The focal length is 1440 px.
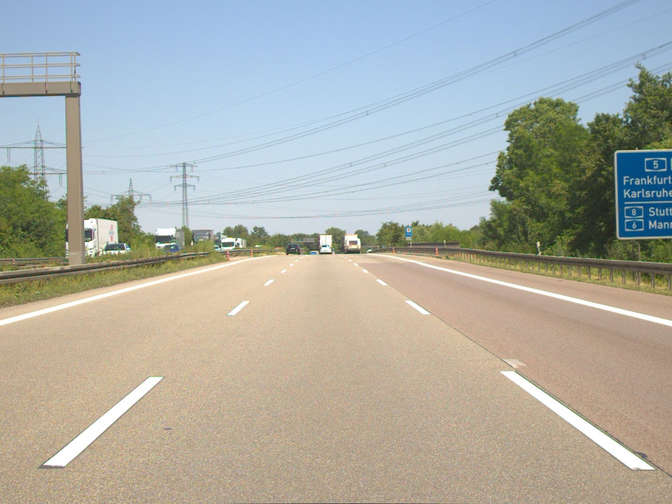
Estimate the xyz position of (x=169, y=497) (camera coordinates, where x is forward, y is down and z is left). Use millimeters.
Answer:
(8359, 1416, 968)

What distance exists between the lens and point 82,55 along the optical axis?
166 ft

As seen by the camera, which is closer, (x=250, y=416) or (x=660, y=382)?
(x=250, y=416)

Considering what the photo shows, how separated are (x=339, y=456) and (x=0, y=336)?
41.1 ft

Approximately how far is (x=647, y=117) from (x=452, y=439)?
53.9 metres

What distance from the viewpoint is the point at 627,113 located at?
2711 inches

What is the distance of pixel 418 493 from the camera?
27.7 feet

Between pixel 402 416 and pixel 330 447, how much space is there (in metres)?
1.86

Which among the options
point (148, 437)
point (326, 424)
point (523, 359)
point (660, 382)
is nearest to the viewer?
point (148, 437)

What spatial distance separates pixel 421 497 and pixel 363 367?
804 centimetres

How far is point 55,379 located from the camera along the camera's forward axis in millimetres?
15052

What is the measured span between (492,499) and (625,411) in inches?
172

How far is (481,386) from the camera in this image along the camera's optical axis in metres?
14.4

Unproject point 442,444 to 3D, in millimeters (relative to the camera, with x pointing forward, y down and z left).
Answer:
(10550, 1400, -784)

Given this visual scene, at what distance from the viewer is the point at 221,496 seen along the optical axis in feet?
27.4

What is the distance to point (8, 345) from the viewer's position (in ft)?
63.7

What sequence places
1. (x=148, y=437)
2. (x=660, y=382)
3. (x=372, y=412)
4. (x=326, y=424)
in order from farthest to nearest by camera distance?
1. (x=660, y=382)
2. (x=372, y=412)
3. (x=326, y=424)
4. (x=148, y=437)

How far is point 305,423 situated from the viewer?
11673 mm

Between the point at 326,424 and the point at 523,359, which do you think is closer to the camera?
the point at 326,424

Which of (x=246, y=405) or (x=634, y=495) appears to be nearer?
(x=634, y=495)

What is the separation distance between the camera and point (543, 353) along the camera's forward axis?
59.5 feet

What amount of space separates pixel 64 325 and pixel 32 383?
934 centimetres

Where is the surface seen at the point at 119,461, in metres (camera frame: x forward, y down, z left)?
(9.70, 1.40, 1.46)
